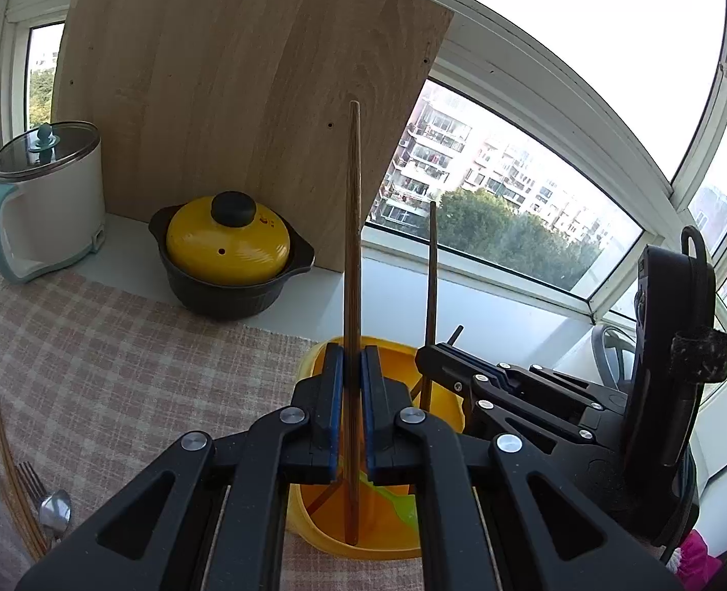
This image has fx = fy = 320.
Prompt: At which pixel can you see a yellow-lidded dark pot, and how far away, in inches?
Response: (x=231, y=253), 11.5 inches

Prompt: What's the straight distance from the point at (x=324, y=146) over to the point at (x=106, y=180)? I need it in inches.
Response: 13.5

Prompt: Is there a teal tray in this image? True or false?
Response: False

